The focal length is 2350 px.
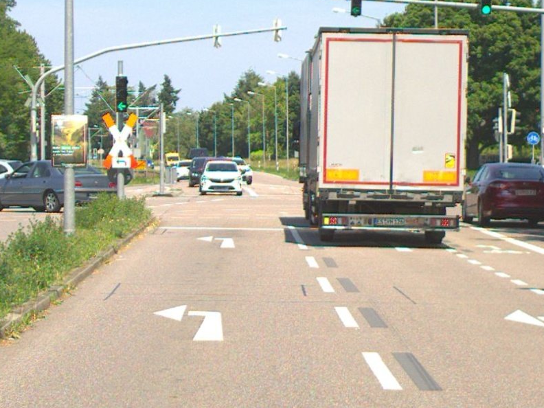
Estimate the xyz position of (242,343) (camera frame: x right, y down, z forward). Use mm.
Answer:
(-246, 1148, 19538)

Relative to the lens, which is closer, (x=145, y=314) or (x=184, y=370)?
(x=184, y=370)

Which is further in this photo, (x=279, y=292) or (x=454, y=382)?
(x=279, y=292)

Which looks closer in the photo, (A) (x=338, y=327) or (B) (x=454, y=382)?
(B) (x=454, y=382)

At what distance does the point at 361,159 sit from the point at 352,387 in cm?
2422

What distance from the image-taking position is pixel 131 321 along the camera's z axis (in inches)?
865

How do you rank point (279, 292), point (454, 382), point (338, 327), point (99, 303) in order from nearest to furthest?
point (454, 382), point (338, 327), point (99, 303), point (279, 292)

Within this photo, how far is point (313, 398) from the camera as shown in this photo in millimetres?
15297

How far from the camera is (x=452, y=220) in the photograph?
133 ft

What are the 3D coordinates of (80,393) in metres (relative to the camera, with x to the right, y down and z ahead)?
(-1.25, 1.23, 15.34)

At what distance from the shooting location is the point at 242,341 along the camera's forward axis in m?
20.0

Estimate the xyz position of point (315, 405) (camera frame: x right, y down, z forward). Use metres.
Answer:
(0.27, 1.26, 14.77)

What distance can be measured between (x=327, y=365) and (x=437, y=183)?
22558mm

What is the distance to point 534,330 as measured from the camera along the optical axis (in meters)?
21.7

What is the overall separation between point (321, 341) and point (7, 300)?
2689 millimetres

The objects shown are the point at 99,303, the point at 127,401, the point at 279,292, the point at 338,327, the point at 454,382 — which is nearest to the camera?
the point at 127,401

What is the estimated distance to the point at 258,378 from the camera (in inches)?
648

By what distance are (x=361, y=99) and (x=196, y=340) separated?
67.2 feet

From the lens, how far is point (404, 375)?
17.0m

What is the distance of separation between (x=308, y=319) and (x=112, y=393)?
7463mm

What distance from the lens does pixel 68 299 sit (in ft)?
79.1

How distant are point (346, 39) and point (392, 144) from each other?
1.97 metres

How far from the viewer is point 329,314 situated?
23396 mm
